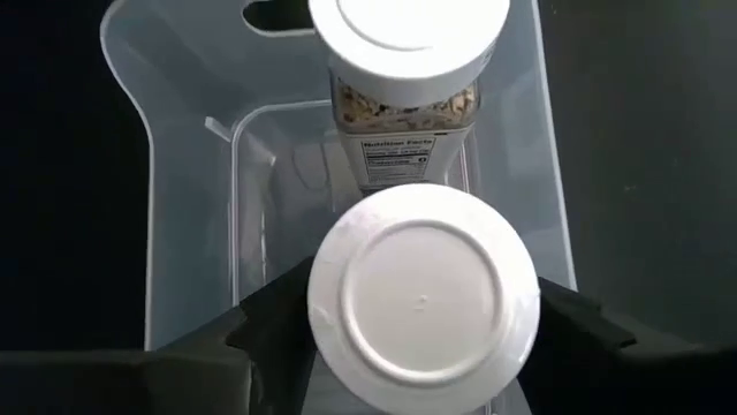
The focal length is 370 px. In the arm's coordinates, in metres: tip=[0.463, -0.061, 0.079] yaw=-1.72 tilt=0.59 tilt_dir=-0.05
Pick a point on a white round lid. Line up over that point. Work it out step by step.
White round lid: at (423, 293)
Where the gripper would land: (406, 273)
Error right in the image ≈ 0.002 m
Error up in the image ≈ -0.006 m
Image right, in the arm's axes = (cos(yaw), sin(yaw)) = (cos(-1.72), sin(-1.72)) = (-0.149, -0.989)
Image up, in the arm's axes = (-sin(yaw), cos(yaw)) = (0.989, -0.149)
Move = error right * image right + error up * image up = 0.002 * (-0.149, -0.989) + (-0.006) * (0.989, -0.149) = (-0.006, -0.001) m
Target = tip + move = (0.463, -0.061) + (-0.006, -0.001) = (0.457, -0.062) m
Distance to move = sqrt((-0.006)^2 + (-0.001)^2) = 0.006 m
Already lined up (within 0.02 m)? 0.006 < 0.02, so yes
